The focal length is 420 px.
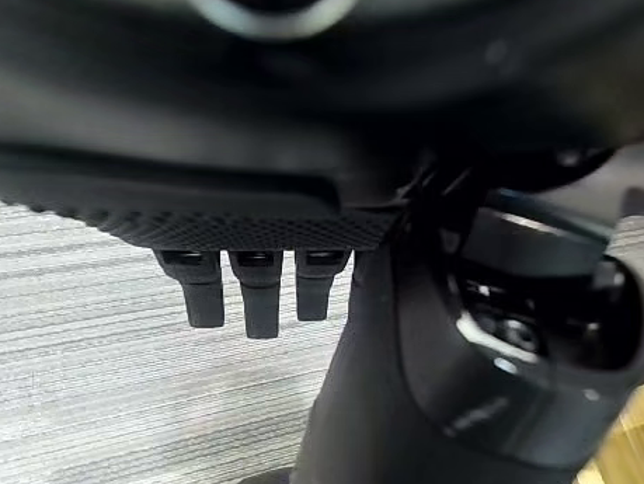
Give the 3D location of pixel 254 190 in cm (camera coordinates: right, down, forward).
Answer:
(-1.0, -0.7, 6.3)

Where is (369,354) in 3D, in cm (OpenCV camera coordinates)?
(0.8, 1.8, 6.8)

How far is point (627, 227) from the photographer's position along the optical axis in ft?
2.49

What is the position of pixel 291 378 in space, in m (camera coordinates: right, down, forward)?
(-0.041, 0.178, 0.536)

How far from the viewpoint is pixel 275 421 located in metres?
0.52

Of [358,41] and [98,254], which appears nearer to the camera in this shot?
[358,41]

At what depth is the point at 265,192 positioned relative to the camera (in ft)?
0.21

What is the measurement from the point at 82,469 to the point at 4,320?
0.21 metres

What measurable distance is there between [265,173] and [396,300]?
27 millimetres

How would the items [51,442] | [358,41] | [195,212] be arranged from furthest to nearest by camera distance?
[51,442] → [195,212] → [358,41]

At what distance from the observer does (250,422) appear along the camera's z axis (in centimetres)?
51.0

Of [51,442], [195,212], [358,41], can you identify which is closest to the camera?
[358,41]

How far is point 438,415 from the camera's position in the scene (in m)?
0.06

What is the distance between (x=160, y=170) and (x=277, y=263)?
2.32 inches

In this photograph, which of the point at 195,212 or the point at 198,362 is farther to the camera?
the point at 198,362

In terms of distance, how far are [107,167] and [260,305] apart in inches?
3.47

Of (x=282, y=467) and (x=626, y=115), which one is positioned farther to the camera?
(x=282, y=467)

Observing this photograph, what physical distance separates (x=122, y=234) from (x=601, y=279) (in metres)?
0.08

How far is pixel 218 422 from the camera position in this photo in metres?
0.51

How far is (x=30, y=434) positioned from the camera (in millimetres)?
468

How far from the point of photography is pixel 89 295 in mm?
533

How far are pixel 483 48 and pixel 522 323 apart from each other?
35 millimetres

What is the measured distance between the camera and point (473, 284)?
61mm
